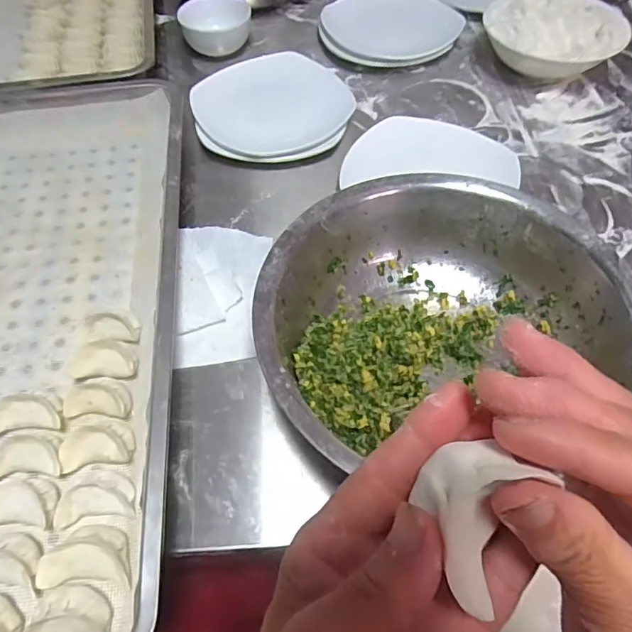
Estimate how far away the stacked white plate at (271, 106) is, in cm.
60.3
